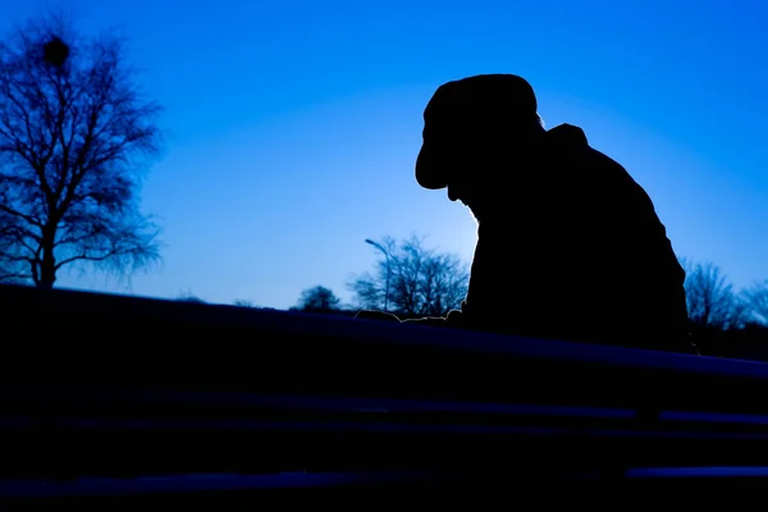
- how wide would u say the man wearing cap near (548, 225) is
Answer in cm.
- I'd put it at 53.2 cm.
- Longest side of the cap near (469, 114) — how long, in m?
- It's about 0.310 m long.
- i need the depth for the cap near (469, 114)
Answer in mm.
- It's roughly 1817 mm from the lens.
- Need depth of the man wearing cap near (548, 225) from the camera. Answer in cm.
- I'd estimate 166.8 cm.
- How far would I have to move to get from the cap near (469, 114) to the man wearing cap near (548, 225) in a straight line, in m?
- About 0.340 m, straight-line.
